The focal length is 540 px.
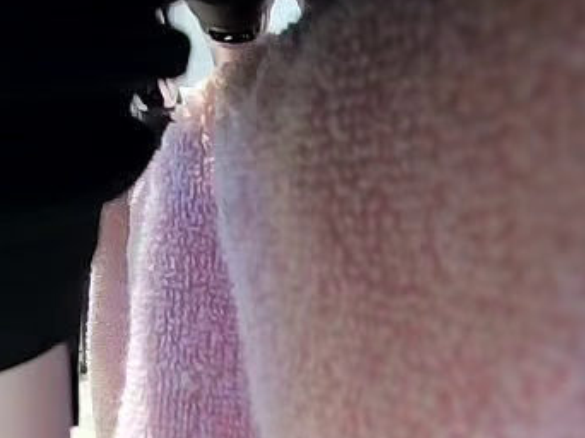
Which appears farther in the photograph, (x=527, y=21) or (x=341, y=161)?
(x=341, y=161)

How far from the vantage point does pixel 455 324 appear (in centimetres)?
9.1

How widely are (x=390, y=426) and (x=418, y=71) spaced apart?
2.89 inches

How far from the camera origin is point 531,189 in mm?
69

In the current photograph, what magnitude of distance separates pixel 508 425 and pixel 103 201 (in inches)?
2.98

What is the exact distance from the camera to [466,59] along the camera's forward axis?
7.6 centimetres

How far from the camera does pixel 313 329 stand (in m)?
0.069

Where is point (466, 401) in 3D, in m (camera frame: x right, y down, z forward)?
(0.033, 0.034, 0.099)

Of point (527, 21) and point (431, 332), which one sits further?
point (431, 332)

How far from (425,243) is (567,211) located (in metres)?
0.022

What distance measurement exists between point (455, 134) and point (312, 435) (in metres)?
0.046

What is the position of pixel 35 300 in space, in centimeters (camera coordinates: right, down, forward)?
(-3.8, 1.2, 7.7)

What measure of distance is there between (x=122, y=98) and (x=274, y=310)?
3.6 centimetres

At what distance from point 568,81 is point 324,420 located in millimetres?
50

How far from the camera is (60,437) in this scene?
0.293 feet

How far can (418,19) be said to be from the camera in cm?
8.1

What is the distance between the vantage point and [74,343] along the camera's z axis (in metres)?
0.084

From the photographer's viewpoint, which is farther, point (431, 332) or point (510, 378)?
point (431, 332)

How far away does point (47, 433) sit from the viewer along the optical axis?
0.087 metres

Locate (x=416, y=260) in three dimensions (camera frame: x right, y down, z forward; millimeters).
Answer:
(20, 7, 87)

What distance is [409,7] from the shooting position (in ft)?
0.269
